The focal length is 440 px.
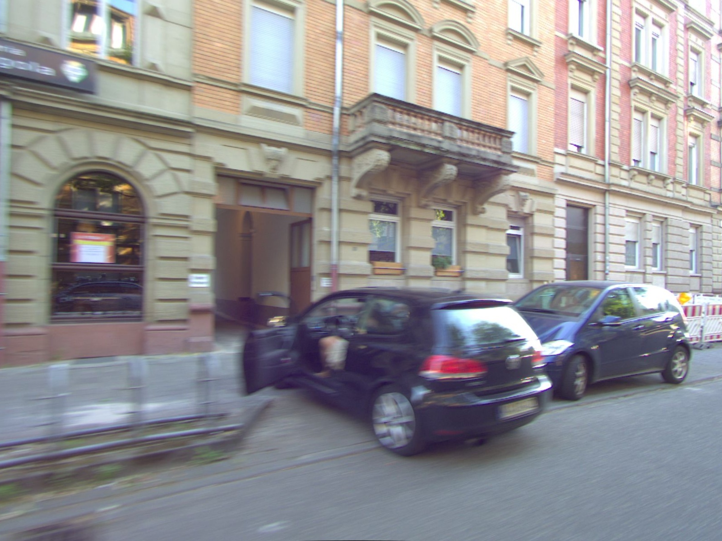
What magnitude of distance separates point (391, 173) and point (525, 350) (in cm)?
699

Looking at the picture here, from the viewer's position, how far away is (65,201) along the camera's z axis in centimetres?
857

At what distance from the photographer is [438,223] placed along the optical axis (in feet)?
39.5

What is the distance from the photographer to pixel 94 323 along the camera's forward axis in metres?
7.73

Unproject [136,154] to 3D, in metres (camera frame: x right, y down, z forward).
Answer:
(-4.06, -2.02, 8.01)

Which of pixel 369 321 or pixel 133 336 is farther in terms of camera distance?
pixel 133 336

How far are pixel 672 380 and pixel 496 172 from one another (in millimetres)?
6005

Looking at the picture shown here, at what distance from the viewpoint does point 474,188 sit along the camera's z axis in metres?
11.9

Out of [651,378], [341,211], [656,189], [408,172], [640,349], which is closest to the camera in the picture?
[640,349]

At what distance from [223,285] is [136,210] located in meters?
7.20

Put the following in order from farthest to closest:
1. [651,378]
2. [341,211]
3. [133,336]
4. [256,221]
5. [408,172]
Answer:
1. [256,221]
2. [408,172]
3. [341,211]
4. [133,336]
5. [651,378]

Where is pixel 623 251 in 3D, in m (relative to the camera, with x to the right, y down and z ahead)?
(10.01, -0.68, 16.98)

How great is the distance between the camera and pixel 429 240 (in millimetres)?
11280

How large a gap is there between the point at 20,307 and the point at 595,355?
883 centimetres

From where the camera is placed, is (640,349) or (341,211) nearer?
(640,349)

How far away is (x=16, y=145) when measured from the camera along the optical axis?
7.13 metres

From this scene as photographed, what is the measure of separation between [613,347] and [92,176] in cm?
938

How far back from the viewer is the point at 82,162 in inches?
302

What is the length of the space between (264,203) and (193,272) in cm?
214

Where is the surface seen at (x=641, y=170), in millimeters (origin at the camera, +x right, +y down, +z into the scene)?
(10578, -3650, 16863)

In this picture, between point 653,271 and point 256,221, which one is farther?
point 653,271

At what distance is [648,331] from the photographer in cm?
687

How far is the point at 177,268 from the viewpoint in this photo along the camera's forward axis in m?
8.34
